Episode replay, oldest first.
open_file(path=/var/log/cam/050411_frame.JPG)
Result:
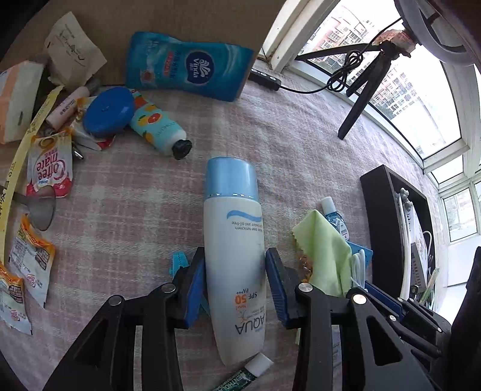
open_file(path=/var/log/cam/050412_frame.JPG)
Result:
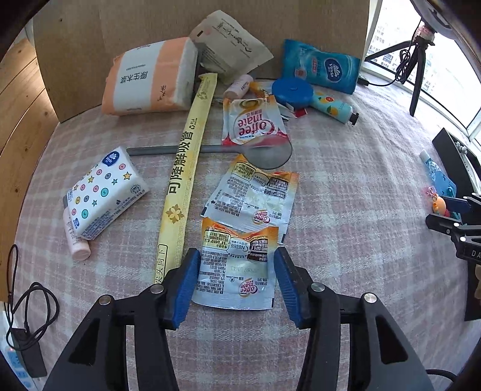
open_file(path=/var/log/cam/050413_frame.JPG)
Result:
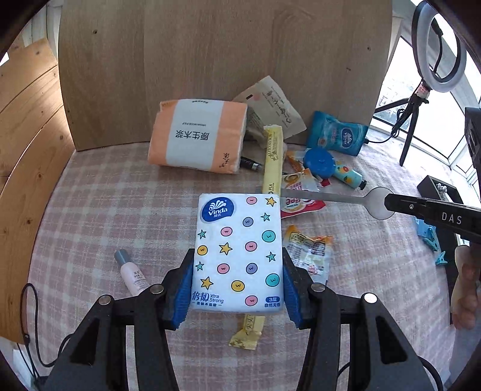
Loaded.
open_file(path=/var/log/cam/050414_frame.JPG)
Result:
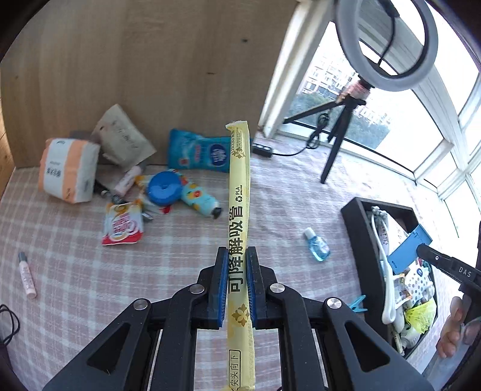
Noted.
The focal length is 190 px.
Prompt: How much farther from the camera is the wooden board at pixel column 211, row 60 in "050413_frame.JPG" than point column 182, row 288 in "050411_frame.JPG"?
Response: 10.6 centimetres

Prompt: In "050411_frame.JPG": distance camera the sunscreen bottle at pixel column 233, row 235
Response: 10.6 centimetres

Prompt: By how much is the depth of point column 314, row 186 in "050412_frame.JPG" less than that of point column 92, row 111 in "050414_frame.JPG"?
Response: 3.5 centimetres

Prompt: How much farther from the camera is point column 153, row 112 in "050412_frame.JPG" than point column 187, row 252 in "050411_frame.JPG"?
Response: 4.9 centimetres

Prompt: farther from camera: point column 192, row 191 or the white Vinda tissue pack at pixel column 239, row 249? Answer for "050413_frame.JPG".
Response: point column 192, row 191

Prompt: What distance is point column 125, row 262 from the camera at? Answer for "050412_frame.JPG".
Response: 12.2 centimetres

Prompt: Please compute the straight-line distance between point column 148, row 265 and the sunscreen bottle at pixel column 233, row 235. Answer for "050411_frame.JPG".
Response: 6.4 centimetres

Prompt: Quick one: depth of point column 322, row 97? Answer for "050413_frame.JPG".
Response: 22.7 centimetres

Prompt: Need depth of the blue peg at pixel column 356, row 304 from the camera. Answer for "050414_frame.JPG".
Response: 21.5 centimetres

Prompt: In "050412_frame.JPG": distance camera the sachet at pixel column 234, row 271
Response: 11.7 centimetres

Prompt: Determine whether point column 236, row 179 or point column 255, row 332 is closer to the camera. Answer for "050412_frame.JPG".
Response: point column 255, row 332

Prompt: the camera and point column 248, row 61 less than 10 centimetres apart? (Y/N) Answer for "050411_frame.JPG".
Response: N

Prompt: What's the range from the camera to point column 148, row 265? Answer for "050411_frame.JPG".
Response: 11.2 centimetres

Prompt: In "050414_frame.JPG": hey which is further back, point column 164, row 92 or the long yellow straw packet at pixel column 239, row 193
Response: point column 164, row 92

